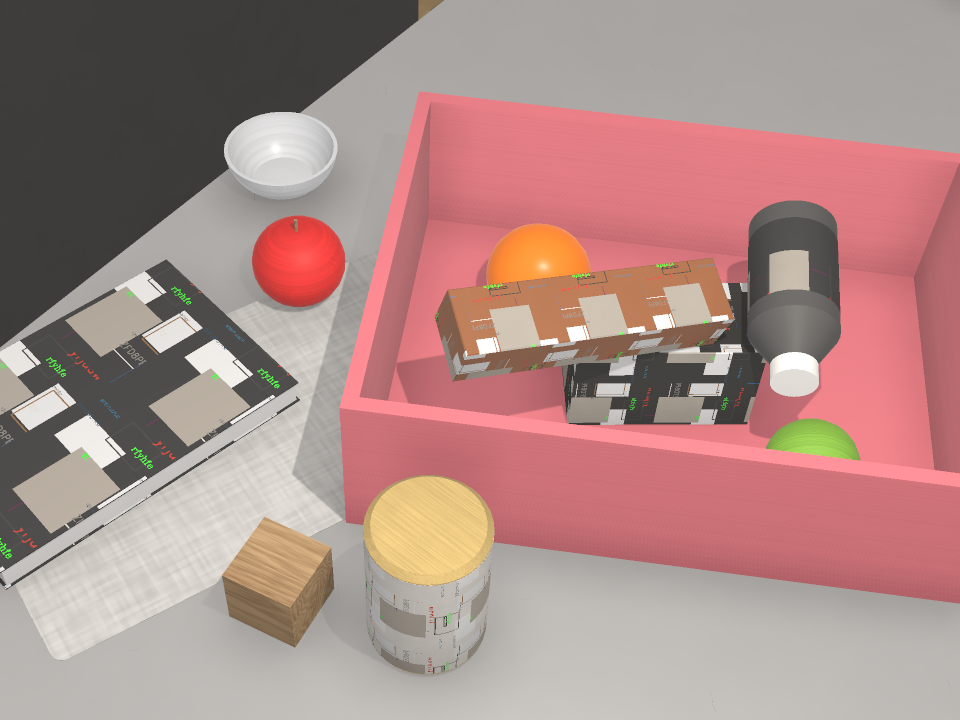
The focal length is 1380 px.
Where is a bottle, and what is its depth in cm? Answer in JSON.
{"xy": [793, 292], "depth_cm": 87.1}
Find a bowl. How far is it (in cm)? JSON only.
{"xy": [281, 154], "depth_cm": 113.1}
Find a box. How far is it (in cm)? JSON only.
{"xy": [581, 318], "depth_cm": 85.4}
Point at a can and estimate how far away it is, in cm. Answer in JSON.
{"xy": [427, 573], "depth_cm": 75.6}
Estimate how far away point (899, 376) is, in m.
1.005
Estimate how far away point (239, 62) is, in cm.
153.7
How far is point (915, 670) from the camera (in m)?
0.853
